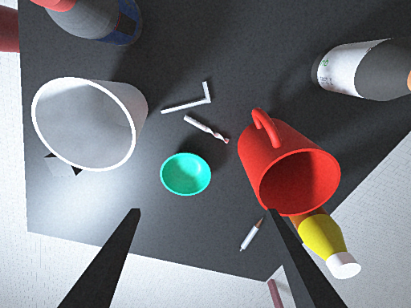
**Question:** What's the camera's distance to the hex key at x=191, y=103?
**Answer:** 10.0 in

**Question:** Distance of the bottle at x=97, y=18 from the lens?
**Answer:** 5.5 in

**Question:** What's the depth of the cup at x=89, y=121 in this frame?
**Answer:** 8.9 in

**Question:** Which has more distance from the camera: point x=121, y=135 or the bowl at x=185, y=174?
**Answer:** the bowl at x=185, y=174

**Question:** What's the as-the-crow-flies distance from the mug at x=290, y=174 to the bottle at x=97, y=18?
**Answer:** 11.2 in

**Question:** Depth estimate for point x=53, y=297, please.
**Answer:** 66.4 in

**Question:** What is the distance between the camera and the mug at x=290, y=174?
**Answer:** 10.6 in

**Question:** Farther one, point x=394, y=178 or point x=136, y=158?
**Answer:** point x=394, y=178

